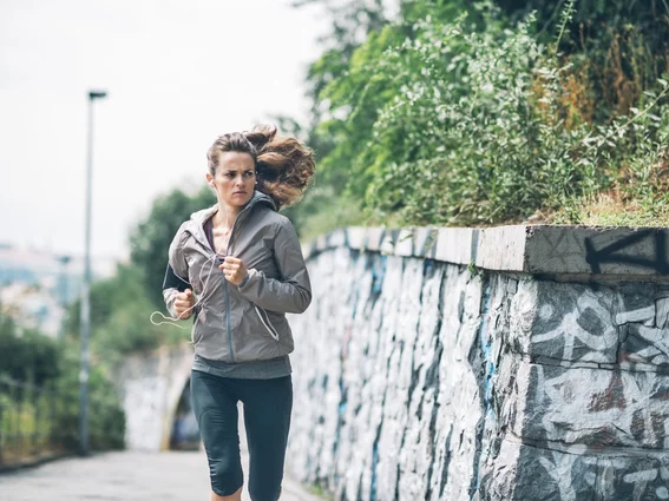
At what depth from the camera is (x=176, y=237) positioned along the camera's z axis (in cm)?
460

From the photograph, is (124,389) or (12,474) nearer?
(12,474)

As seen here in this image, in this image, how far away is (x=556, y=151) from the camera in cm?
574

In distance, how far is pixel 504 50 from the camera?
20.9 ft

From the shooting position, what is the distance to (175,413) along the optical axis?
29.9m

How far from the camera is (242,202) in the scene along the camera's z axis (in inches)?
175

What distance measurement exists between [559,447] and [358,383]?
4.00 metres

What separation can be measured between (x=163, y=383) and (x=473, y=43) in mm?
25204

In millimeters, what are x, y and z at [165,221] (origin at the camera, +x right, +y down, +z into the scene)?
(-5527, -966, 33691)

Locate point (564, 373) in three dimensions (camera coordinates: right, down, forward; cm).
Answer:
(94, 50, 421)

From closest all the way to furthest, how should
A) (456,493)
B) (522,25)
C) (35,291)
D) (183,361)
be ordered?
(456,493) → (522,25) → (35,291) → (183,361)

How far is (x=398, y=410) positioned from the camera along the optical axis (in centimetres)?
663

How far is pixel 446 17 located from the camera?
28.1 feet

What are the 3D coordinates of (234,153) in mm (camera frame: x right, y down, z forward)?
(-437, -422, 4485)

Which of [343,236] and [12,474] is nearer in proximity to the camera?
[343,236]

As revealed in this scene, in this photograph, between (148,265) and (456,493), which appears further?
(148,265)

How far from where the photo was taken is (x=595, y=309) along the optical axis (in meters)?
4.20

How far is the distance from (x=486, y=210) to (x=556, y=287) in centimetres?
172

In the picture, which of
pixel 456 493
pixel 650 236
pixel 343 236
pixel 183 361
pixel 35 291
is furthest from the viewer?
pixel 183 361

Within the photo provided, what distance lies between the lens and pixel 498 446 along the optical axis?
4.49 metres

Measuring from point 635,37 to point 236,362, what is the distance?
4.32 m

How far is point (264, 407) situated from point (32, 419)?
1359cm

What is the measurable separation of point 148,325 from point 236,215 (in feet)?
96.5
